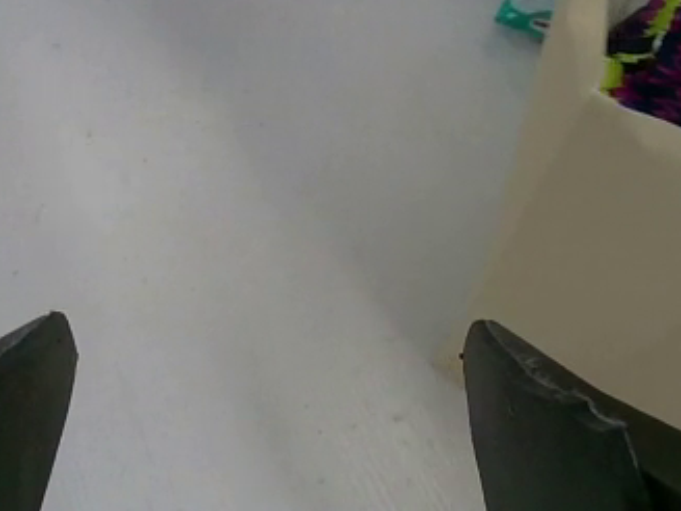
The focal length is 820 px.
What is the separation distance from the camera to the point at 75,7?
1.618 feet

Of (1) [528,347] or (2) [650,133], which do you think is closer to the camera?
(1) [528,347]

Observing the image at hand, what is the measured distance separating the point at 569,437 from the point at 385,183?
0.36 m

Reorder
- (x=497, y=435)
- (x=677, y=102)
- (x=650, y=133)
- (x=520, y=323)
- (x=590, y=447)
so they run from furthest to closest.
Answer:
1. (x=677, y=102)
2. (x=520, y=323)
3. (x=650, y=133)
4. (x=497, y=435)
5. (x=590, y=447)

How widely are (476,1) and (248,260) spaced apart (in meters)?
0.21

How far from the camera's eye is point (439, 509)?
39.6 centimetres

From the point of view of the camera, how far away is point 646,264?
0.20 meters

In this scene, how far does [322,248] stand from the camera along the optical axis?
44.0 cm

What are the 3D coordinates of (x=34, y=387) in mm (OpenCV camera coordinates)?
(-49, 21, 127)

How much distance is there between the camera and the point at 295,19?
488 millimetres

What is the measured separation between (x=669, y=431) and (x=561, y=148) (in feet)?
0.35

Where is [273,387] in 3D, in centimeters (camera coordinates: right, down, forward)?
(-3.5, 6.7, 41.6)

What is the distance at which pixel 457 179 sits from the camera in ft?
1.49

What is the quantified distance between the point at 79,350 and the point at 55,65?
177mm

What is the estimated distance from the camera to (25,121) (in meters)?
0.47

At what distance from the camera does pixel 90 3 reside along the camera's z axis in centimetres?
49.4

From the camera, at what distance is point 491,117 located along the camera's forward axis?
465mm

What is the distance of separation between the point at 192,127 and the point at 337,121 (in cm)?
8.4

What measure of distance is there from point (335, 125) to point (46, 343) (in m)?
0.35

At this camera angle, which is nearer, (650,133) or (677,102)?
(650,133)

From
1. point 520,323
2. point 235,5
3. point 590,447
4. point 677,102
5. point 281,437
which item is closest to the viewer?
point 590,447

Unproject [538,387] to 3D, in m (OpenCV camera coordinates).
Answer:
(0.026, 0.018, 0.110)
